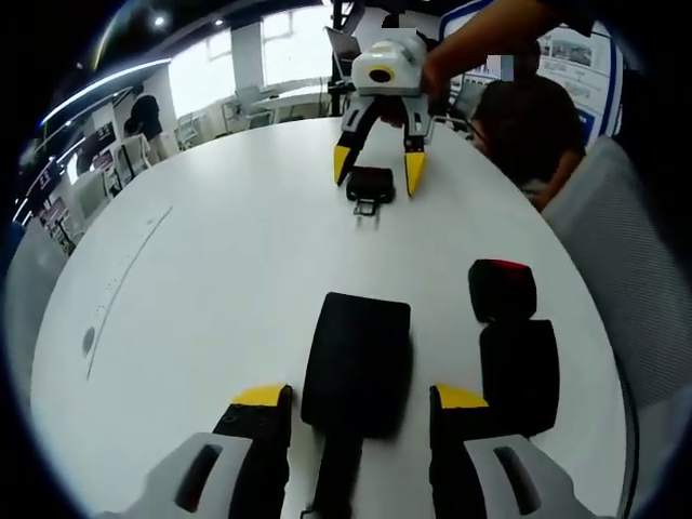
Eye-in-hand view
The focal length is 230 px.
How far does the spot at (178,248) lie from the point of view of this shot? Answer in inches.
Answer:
Somewhere near 8.3 inches.
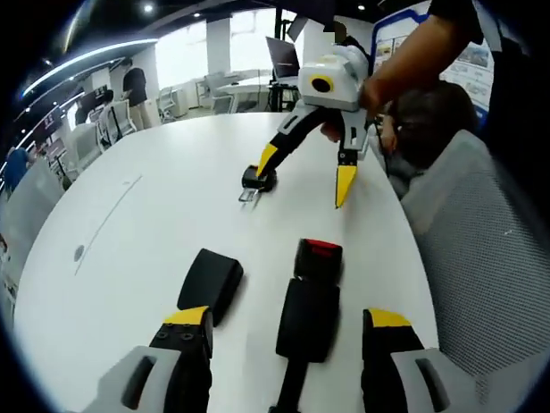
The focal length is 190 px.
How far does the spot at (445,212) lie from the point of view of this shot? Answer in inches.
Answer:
Somewhere near 7.6 inches.
